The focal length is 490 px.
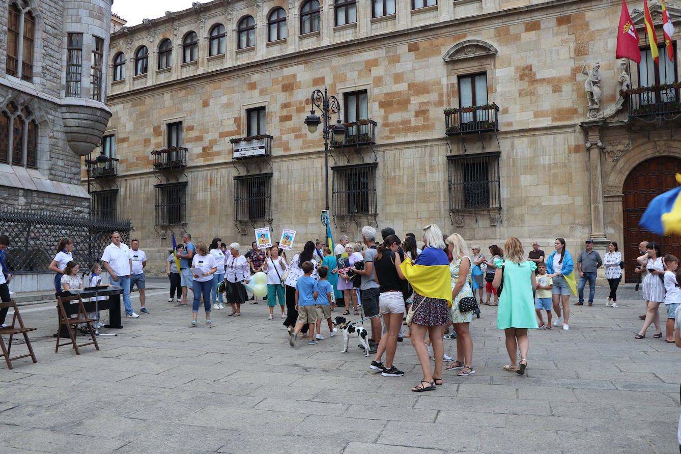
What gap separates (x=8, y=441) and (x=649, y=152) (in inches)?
797

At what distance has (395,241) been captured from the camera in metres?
6.76

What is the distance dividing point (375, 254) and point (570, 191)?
518 inches

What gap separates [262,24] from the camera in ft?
83.1

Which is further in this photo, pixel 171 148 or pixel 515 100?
pixel 171 148

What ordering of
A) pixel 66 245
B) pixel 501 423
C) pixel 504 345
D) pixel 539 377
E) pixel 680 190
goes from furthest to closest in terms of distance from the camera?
pixel 66 245 → pixel 504 345 → pixel 539 377 → pixel 501 423 → pixel 680 190

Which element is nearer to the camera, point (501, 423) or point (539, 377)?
point (501, 423)

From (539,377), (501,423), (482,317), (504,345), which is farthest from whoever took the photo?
(482,317)

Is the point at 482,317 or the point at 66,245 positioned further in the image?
the point at 482,317

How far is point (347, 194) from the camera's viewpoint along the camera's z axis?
74.5ft

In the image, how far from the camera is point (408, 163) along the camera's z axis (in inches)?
844

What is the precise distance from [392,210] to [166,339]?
14.0 meters

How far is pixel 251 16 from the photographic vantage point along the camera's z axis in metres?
25.8

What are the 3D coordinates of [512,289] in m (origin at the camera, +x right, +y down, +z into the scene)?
(2.22, 0.81, 6.35)

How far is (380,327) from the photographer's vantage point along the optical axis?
782 cm

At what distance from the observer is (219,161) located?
1023 inches

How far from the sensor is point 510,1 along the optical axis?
20.1 metres

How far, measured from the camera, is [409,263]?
600 centimetres

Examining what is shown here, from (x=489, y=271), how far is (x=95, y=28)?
62.4 ft

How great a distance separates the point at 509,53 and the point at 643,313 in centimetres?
1229

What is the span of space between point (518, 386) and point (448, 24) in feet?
60.9

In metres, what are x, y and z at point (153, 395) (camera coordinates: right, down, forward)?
(-2.08, 1.88, 5.50)

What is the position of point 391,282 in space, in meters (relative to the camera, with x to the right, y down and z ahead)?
(0.68, 0.74, 6.60)
